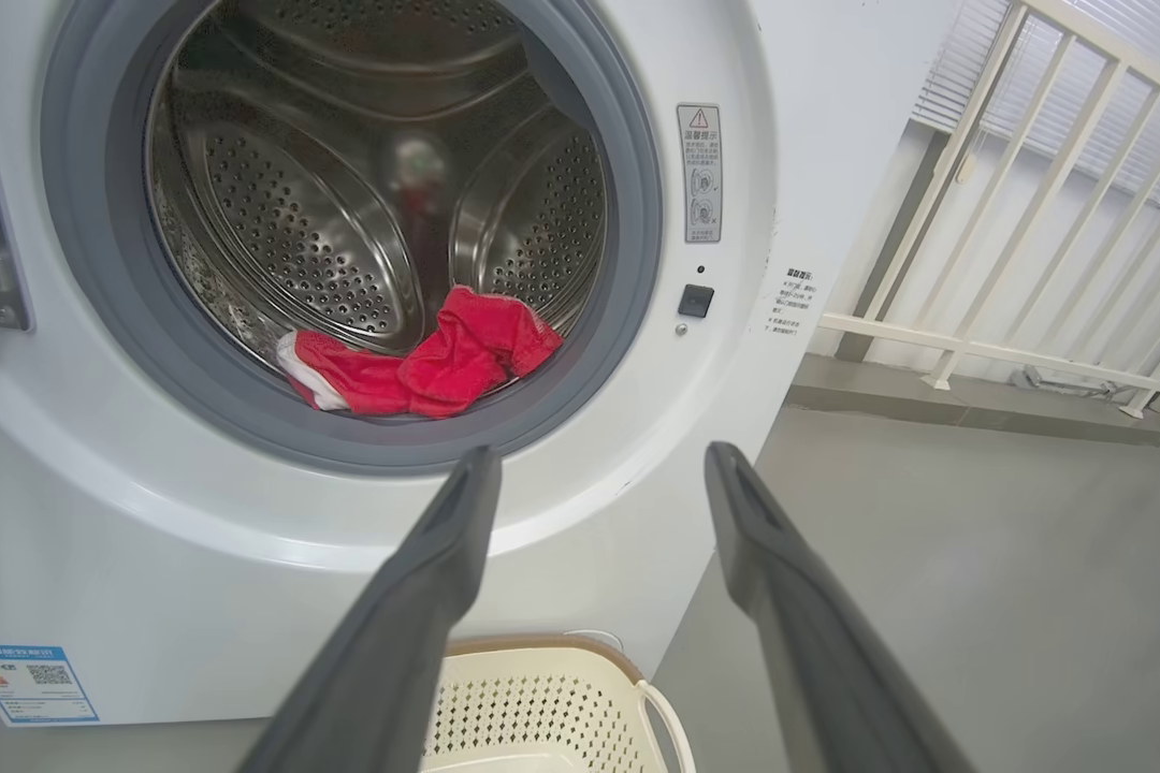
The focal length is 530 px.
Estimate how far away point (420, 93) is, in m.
0.49
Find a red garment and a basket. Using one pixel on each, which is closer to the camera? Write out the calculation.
Red garment: at (493, 341), depth: about 41.5 cm
Basket: at (545, 699), depth: about 48.2 cm
Compare the depths: 41.5 < 48.2
Closer: red garment
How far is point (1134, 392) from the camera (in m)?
1.58
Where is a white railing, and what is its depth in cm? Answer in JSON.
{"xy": [1113, 358], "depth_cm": 152.4}
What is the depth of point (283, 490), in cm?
35.6
